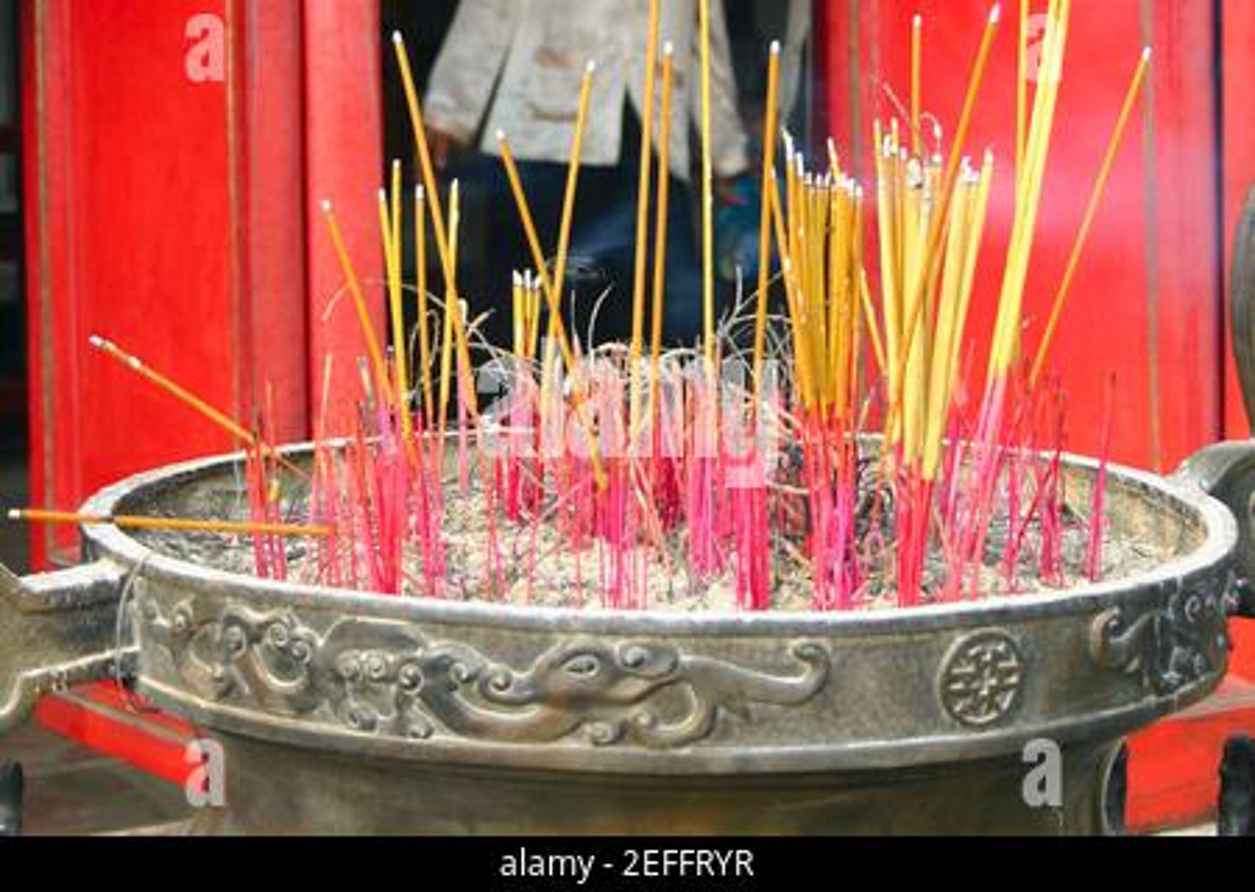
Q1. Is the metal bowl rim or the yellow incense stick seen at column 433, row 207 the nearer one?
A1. The metal bowl rim.

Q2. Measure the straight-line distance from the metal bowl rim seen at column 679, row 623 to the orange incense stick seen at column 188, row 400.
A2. Approx. 45 centimeters.

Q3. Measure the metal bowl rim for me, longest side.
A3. Approx. 61 centimeters.

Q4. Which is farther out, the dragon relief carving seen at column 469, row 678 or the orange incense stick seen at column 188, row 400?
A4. The orange incense stick.

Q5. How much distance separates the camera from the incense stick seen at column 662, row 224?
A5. Approx. 184 centimeters.

